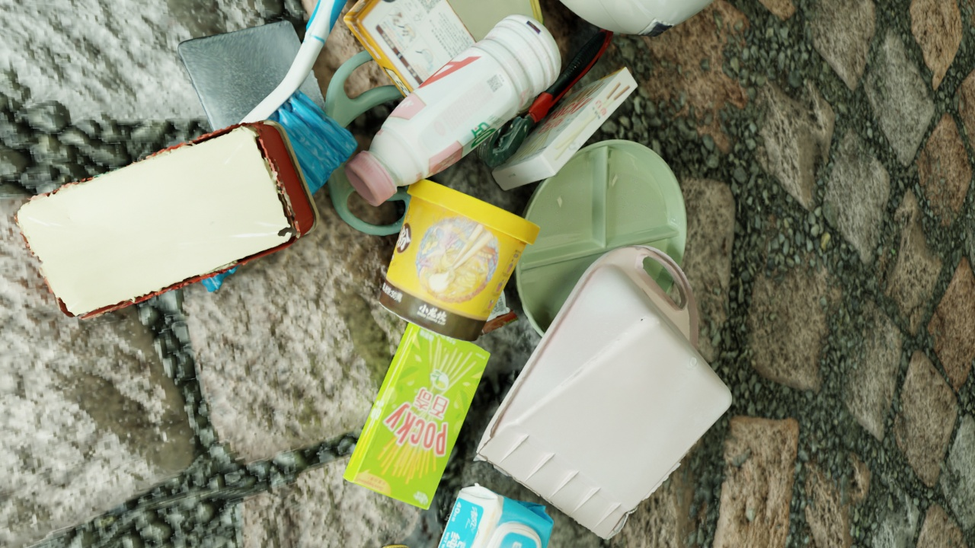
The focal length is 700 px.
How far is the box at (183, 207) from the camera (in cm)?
45.6
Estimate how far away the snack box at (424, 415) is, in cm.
63.9
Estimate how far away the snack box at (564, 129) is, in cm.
71.0
